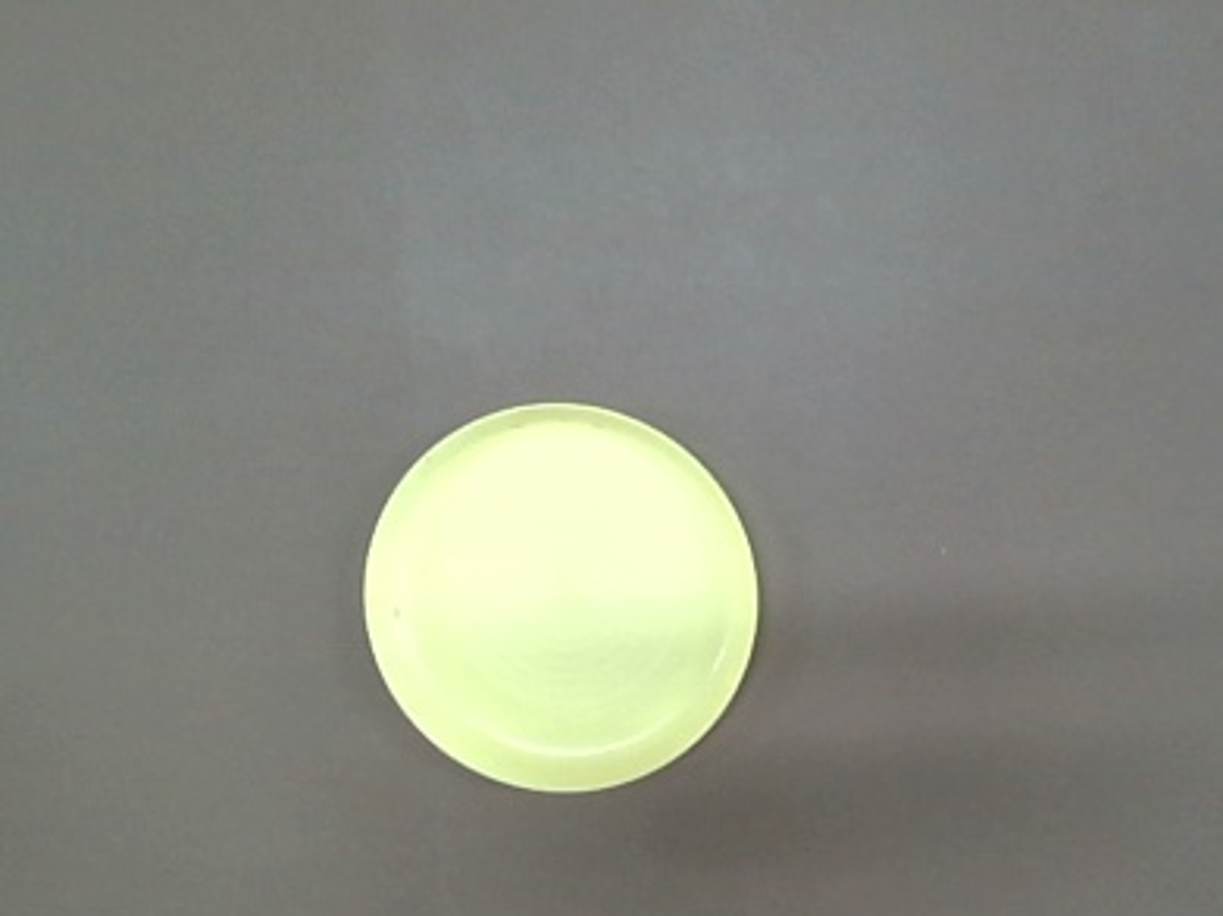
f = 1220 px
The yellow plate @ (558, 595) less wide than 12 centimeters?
no
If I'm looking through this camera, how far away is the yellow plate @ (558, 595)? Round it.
23 inches
